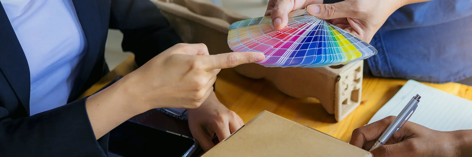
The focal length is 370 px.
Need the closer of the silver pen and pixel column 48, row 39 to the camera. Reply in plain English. Between the silver pen and pixel column 48, row 39, the one that comes first in depth is the silver pen.
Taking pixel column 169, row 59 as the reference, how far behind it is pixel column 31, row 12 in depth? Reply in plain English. The offset in depth of pixel column 31, row 12 relative to pixel column 169, row 59 is 16.0 centimetres.
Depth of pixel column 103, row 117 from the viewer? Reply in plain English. From the viewpoint of this photo, pixel column 103, row 117 is 54.1 centimetres away.
